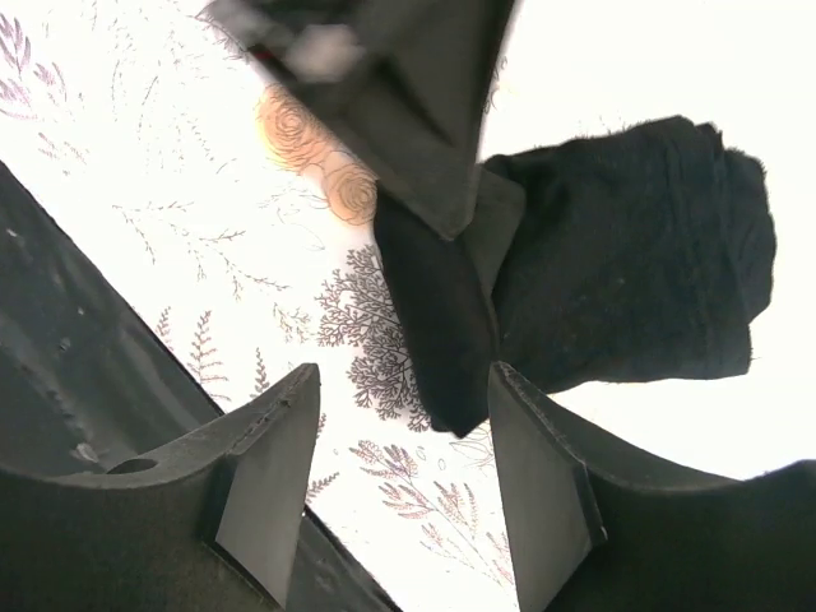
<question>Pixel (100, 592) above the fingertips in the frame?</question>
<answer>no</answer>
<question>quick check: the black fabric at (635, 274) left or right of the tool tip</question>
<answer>right</answer>
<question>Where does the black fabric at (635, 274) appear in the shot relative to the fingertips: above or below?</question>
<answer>above</answer>
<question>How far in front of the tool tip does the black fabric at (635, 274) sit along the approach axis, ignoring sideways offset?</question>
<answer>0.053 metres</answer>
